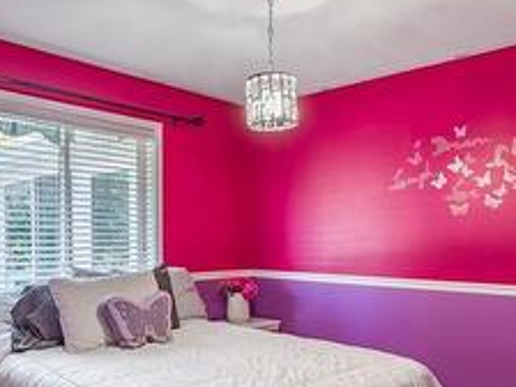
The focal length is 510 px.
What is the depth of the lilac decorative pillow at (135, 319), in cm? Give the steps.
Endpoints: (98, 317), (172, 317)
True size ~ 38.2 cm
Size in pixels = 172 - 98 = 74 px
Distance = focal length * true size / size in pixels = 510 * 38.2 / 74 = 263.3 cm
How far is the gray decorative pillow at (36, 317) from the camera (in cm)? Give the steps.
Endpoints: (36, 284), (36, 349)
True size ~ 32.5 cm
Size in pixels = 349 - 284 = 65 px
Distance = focal length * true size / size in pixels = 510 * 32.5 / 65 = 255.0 cm
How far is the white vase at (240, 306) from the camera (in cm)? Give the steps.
Endpoints: (239, 291), (239, 324)
True size ~ 24.6 cm
Size in pixels = 324 - 291 = 33 px
Distance = focal length * true size / size in pixels = 510 * 24.6 / 33 = 380.2 cm
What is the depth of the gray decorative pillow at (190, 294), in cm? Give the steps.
Endpoints: (182, 267), (193, 319)
True size ~ 35.1 cm
Size in pixels = sqrt((193 - 182)**2 + (319 - 267)**2) = 53 px
Distance = focal length * true size / size in pixels = 510 * 35.1 / 53 = 337.8 cm
